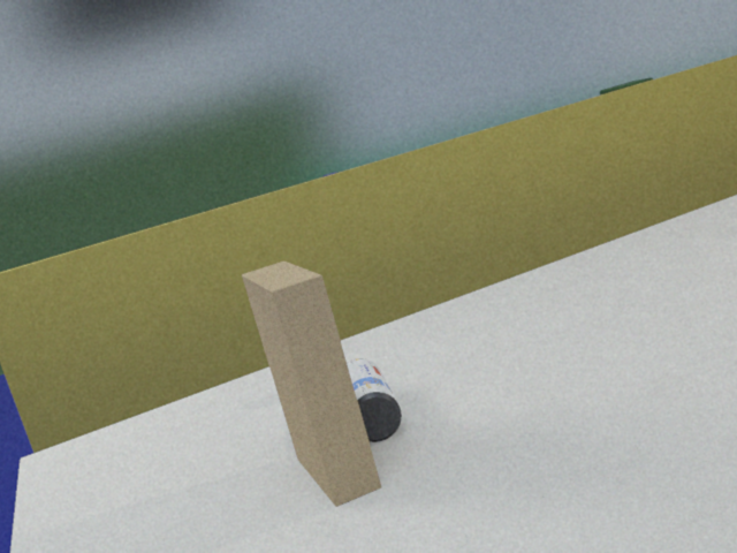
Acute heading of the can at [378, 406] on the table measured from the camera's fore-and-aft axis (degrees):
5
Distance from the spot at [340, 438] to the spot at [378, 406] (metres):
0.114
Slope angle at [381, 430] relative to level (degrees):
89
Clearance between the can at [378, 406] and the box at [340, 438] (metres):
0.012
